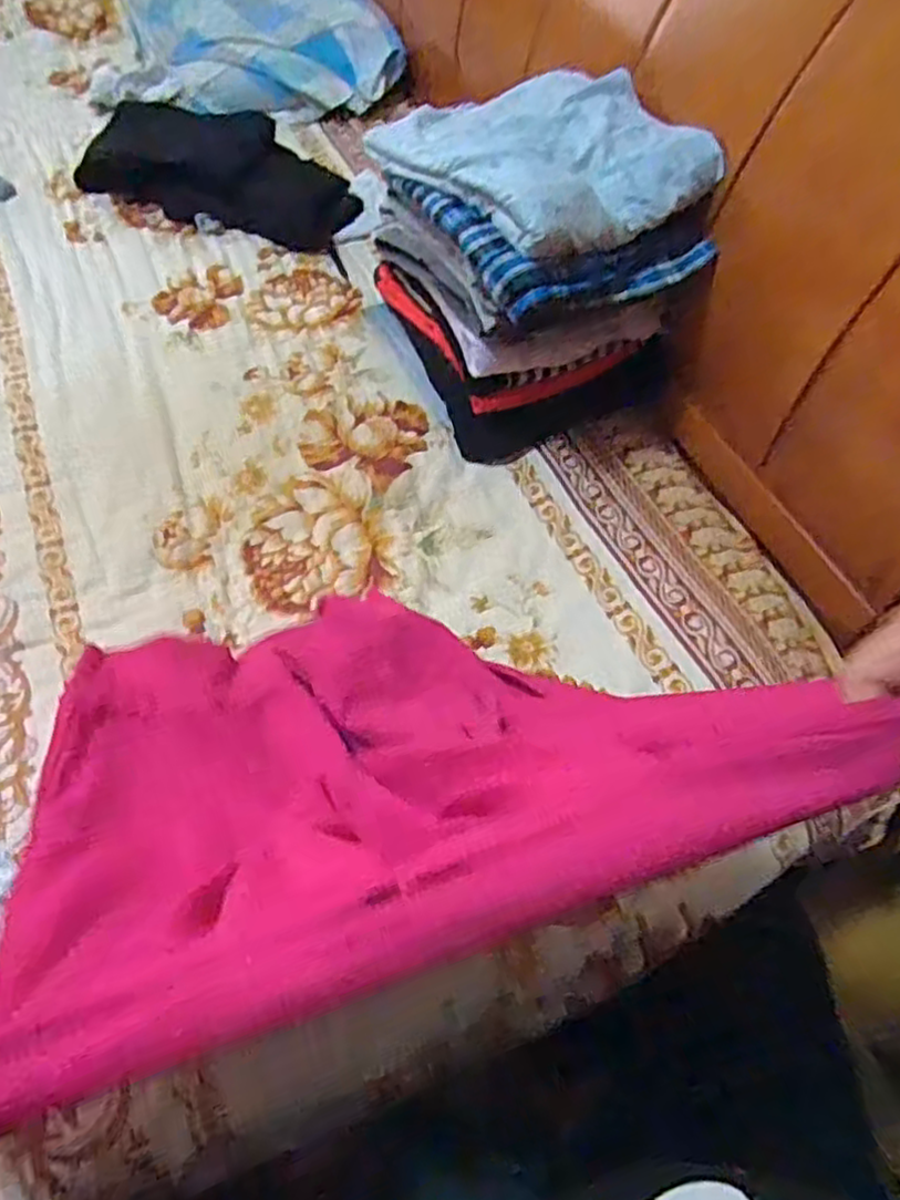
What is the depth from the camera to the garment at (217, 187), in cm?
104.1
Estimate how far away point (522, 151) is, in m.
0.684
